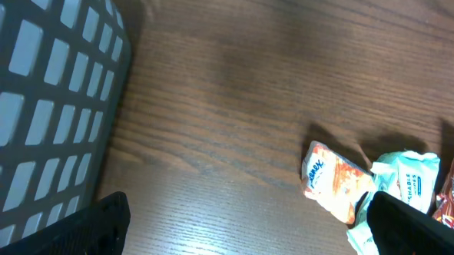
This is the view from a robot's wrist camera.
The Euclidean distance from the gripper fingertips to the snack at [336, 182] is 15 cm.
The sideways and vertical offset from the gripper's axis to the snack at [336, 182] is 8 cm right and 8 cm down.
